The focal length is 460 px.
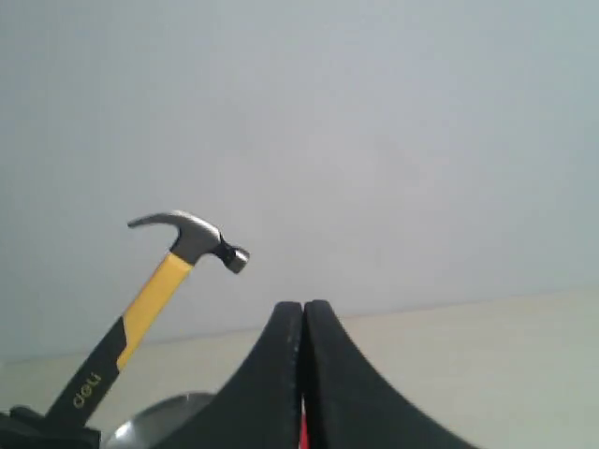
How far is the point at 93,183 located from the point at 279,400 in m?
0.812

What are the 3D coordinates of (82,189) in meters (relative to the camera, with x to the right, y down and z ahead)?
(-0.375, -0.031, 0.811)

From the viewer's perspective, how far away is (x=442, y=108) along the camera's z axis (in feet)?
2.085

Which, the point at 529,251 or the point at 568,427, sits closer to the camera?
the point at 568,427

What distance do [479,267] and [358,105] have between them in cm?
30.5

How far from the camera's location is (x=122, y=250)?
0.838 m

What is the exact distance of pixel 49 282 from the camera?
2.962 feet

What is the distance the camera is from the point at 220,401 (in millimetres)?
74

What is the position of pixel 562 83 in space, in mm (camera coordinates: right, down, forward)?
(337, -157, 593)

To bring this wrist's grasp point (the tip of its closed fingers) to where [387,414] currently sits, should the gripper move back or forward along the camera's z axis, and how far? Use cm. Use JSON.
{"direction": "back", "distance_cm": 5.2}

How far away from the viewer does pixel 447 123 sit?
2.101 ft

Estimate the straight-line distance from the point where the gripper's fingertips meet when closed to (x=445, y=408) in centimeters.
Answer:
50.2

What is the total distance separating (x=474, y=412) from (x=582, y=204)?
320mm

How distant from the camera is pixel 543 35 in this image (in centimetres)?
57.8

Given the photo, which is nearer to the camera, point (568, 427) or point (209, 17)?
point (568, 427)

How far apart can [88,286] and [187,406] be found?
35.1 cm

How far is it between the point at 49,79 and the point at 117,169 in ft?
0.566

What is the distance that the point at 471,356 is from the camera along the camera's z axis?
618mm

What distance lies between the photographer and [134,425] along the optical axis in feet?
2.140

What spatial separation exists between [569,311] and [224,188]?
1.770 feet

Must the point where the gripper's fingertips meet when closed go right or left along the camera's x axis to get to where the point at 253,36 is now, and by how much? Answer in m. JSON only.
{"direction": "left", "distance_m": 0.066}

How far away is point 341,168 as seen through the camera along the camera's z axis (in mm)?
698

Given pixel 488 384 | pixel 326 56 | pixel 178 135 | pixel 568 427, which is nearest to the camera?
pixel 568 427

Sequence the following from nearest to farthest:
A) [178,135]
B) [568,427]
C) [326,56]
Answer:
[568,427] → [326,56] → [178,135]

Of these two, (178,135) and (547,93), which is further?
(178,135)

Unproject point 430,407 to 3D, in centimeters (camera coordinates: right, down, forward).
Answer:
(15.7, 23.9, 55.5)

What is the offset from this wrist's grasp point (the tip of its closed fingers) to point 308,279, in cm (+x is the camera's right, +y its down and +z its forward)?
(1.6, 8.7, 65.4)
